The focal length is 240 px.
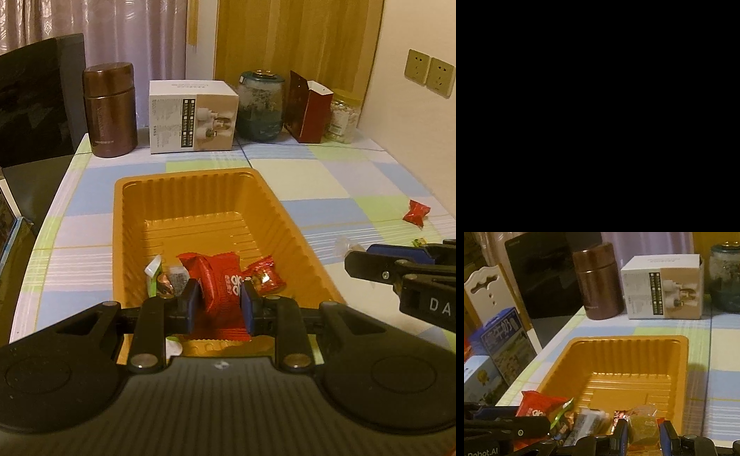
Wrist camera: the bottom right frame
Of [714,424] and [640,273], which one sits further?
[640,273]

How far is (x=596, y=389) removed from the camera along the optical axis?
1.373 ft

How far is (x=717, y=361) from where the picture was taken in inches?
15.70

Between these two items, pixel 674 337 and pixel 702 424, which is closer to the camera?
pixel 702 424

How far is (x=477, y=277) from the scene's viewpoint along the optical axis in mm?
1281

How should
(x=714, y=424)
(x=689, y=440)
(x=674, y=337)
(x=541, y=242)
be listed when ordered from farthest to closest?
(x=541, y=242) > (x=674, y=337) > (x=714, y=424) > (x=689, y=440)

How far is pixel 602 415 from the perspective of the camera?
0.335 meters

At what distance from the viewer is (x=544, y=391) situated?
34.8 cm

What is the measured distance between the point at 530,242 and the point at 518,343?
411 mm

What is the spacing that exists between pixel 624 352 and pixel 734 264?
323 mm

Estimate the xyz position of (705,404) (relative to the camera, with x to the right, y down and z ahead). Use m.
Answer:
(0.151, 0.088, 0.326)

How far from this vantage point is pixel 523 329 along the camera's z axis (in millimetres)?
1013

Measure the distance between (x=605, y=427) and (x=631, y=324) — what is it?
1.029ft

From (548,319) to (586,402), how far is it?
0.698 m

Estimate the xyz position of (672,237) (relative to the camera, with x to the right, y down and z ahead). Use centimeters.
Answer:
(40.2, -65.6, 133.2)

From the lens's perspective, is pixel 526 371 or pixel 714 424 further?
pixel 526 371

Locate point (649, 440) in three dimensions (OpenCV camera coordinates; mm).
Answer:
(24, 52, 120)

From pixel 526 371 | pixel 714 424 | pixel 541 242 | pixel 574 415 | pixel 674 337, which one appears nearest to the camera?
pixel 714 424

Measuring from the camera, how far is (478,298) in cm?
127.3

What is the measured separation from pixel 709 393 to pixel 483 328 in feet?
2.690

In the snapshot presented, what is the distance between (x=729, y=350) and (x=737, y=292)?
0.159m

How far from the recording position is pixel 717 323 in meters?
0.507

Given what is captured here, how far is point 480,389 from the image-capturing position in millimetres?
783
